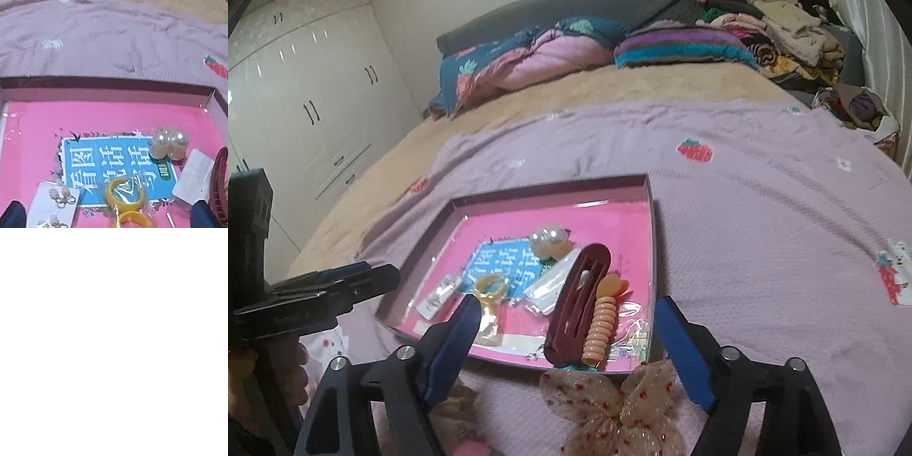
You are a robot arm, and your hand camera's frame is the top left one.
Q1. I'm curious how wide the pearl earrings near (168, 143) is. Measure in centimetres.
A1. Close to 3.0 centimetres.

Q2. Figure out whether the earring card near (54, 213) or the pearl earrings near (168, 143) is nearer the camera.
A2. The earring card is the nearer one.

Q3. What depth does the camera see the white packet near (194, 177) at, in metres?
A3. 0.251 metres or so.

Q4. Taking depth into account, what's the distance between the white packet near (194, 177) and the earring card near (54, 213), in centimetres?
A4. Best guess: 14.7 centimetres.

